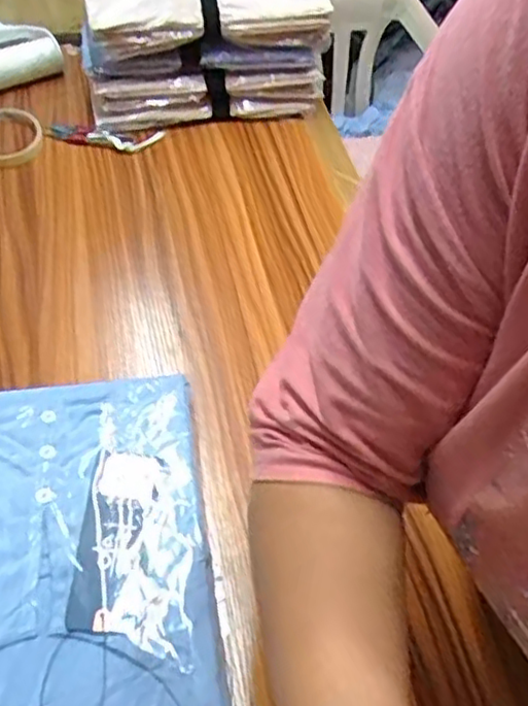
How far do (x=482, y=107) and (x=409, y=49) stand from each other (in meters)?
1.974

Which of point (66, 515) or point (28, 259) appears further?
point (28, 259)

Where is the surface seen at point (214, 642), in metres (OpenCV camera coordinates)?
(-0.031, 0.179, 0.431)

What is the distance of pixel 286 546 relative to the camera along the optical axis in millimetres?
296

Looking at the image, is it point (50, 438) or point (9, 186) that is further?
point (9, 186)

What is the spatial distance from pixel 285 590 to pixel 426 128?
0.612 feet

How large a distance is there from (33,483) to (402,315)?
1.035 feet

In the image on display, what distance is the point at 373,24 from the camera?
4.224 ft

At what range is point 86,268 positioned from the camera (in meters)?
0.655

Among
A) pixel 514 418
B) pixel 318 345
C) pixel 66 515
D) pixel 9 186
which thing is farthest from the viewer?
pixel 9 186

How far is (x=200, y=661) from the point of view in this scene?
0.424m

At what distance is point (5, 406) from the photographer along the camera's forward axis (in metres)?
0.519

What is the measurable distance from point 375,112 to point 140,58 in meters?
0.761

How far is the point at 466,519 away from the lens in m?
0.291

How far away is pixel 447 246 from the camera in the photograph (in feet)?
0.794

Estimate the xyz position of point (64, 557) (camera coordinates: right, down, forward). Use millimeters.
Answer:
(-130, 132, 448)

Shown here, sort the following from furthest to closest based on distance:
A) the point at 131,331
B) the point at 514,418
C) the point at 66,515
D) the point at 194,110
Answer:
1. the point at 194,110
2. the point at 131,331
3. the point at 66,515
4. the point at 514,418

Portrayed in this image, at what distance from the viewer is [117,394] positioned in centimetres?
53.0

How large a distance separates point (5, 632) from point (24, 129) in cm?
55.3

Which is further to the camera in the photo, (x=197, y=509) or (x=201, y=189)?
(x=201, y=189)

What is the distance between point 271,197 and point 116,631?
1.550 feet

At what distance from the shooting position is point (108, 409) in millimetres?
519

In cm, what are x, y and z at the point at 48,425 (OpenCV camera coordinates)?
(-15.9, 5.3, 50.8)
